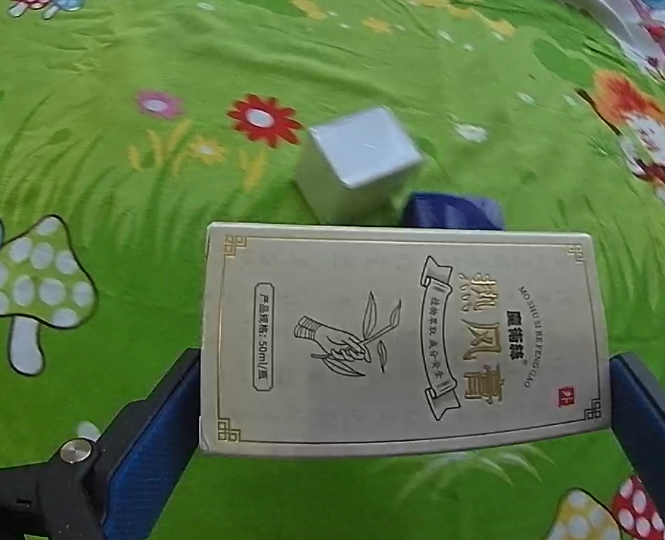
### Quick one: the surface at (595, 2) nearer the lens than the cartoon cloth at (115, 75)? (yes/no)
No

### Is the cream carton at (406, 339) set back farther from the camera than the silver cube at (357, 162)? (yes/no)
No

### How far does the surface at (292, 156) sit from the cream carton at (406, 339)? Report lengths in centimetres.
I'd say 15.8 cm.

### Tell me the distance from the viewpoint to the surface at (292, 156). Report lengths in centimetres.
Close to 23.4 cm.

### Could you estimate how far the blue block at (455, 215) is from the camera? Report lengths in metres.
0.213 m.

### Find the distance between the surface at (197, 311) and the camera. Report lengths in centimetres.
Depth: 19.4 cm.

